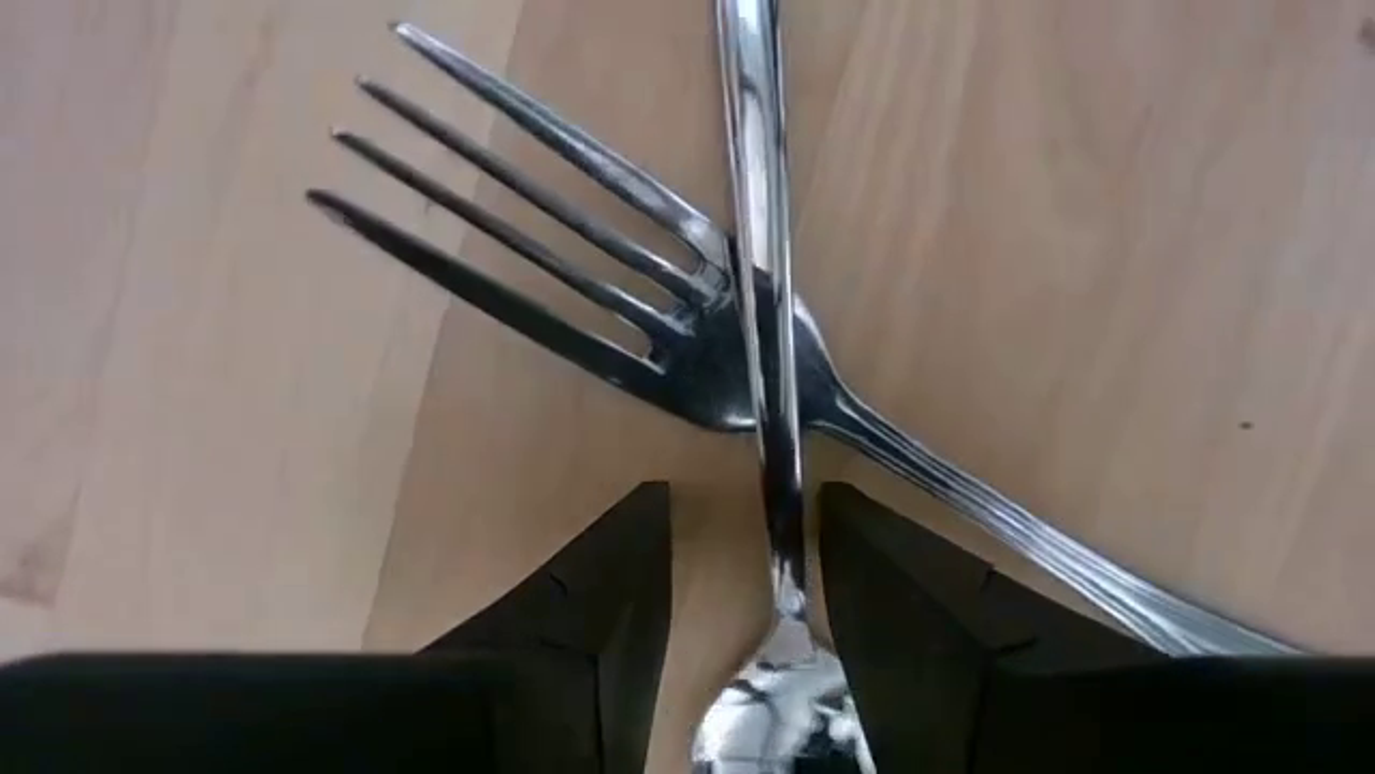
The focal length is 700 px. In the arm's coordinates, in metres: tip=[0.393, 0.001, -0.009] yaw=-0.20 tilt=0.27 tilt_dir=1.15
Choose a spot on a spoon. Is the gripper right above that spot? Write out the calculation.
Spoon: pixel (757, 368)
Spot straight below the gripper: (757, 515)
Offset right in the picture ≈ -0.002 m
Offset up in the picture ≈ 0.024 m
Picture right, in the arm's axes = (cos(yaw), sin(yaw)) = (cos(-0.20), sin(-0.20)) = (0.980, -0.199)
Picture up, in the arm's axes = (-sin(yaw), cos(yaw)) = (0.199, 0.980)
Move = offset right × picture right + offset up × picture up = -0.002 × (0.980, -0.199) + 0.024 × (0.199, 0.980) = (0.003, 0.024) m
Goal = tip + move = (0.393, 0.001) + (0.003, 0.024) = (0.396, 0.025) m
Distance to move = √(0.003² + 0.024²) = 0.024 m
Lined up (within 0.02 m)? 0.024 ≥ 0.02, so no
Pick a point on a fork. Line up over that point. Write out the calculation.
Fork: pixel (705, 370)
Spot straight below the gripper: (757, 515)
Offset right in the picture ≈ -0.009 m
Offset up in the picture ≈ 0.024 m
Picture right, in the arm's axes = (cos(yaw), sin(yaw)) = (cos(-0.20), sin(-0.20)) = (0.980, -0.199)
Picture up, in the arm's axes = (-sin(yaw), cos(yaw)) = (0.199, 0.980)
Move = offset right × picture right + offset up × picture up = -0.009 × (0.980, -0.199) + 0.024 × (0.199, 0.980) = (-0.004, 0.025) m
Goal = tip + move = (0.393, 0.001) + (-0.004, 0.025) = (0.389, 0.026) m
Distance to move = √((-0.004)² + 0.025²) = 0.025 m
Lined up before the move (within 0.02 m)? 0.025 ≥ 0.02, so no
